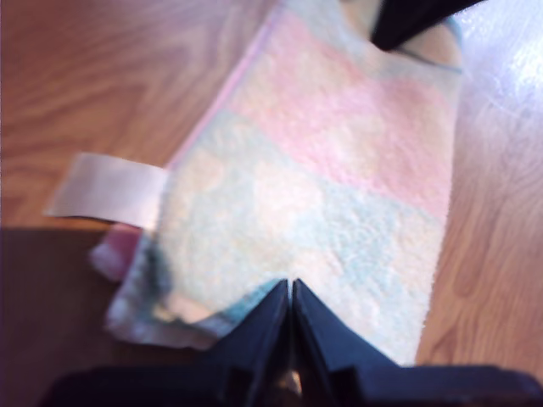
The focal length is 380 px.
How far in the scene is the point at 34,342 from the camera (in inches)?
4.87

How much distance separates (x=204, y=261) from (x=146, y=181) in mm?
43

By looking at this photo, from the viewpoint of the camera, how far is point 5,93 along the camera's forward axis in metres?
0.158

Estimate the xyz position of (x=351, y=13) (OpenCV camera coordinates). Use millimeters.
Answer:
(46, -122, 241)

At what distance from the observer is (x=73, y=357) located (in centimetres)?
12.6

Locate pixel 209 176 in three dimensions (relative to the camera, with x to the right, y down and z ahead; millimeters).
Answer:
(-28, -13, 158)

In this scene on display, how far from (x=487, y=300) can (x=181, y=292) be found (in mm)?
149

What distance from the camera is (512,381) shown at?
53 mm

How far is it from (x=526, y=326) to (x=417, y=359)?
0.071 metres

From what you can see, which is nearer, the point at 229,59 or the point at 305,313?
the point at 305,313

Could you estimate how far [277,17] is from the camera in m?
0.230

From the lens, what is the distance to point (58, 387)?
56mm

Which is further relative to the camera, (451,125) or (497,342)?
(451,125)

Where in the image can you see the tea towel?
[339,170]

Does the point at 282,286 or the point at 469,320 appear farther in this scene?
the point at 469,320

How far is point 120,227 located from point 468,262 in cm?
16.7

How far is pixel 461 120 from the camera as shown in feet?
0.815

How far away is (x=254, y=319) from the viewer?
0.101 meters
